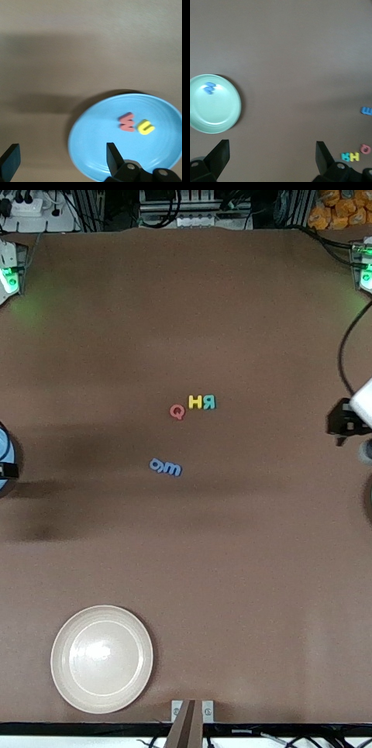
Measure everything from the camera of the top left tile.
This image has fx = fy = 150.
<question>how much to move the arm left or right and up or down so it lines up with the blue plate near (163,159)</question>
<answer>The move is 17.9 cm right and 7.6 cm down.</answer>
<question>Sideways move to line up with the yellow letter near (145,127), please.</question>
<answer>Estimate: 13.9 cm right.</answer>
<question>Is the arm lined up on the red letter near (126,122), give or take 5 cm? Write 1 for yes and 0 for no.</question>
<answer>0</answer>
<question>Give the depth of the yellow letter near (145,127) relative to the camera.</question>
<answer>Its depth is about 25.6 cm.</answer>
